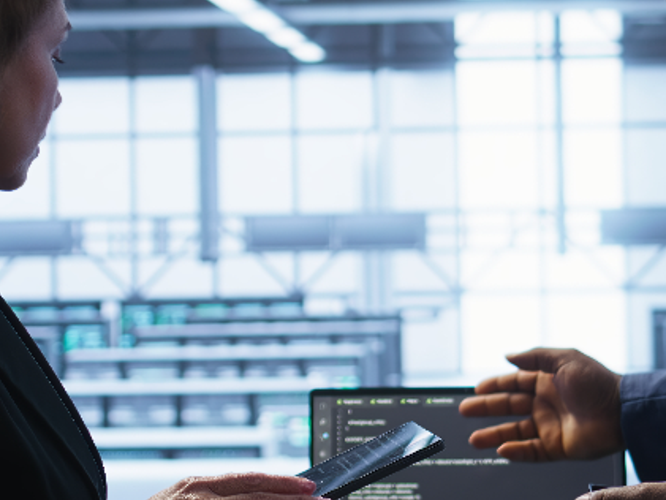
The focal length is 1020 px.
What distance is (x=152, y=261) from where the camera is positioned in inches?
575

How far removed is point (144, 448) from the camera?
6.49 m

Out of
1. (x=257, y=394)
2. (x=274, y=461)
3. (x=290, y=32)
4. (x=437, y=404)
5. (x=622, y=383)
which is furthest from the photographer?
(x=290, y=32)

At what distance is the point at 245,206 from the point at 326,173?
1.20 metres

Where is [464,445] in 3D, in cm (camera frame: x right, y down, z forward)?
(22, 33, 176)

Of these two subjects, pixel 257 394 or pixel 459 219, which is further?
pixel 459 219

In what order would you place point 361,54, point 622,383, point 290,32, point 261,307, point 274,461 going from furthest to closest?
point 361,54, point 261,307, point 290,32, point 274,461, point 622,383

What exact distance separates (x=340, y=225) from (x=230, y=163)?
13.4 ft

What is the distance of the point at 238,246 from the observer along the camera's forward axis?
1451 centimetres

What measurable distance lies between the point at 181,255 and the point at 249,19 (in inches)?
247

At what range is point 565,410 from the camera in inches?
60.7

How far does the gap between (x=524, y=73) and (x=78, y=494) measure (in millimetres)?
12306

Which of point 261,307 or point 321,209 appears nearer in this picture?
point 261,307

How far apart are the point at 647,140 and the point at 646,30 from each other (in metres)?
1.39

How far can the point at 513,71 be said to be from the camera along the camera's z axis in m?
13.0

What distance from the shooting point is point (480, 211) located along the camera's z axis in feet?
44.7

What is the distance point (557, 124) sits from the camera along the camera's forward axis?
12.9 m

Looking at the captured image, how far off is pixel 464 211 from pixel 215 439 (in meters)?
8.36

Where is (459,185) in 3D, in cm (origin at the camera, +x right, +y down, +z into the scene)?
(169, -85, 1353)

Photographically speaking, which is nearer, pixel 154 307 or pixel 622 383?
pixel 622 383

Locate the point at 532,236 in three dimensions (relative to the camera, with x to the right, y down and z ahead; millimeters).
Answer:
(2714, -185, 13846)

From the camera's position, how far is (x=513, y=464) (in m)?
1.74

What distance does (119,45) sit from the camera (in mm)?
13562
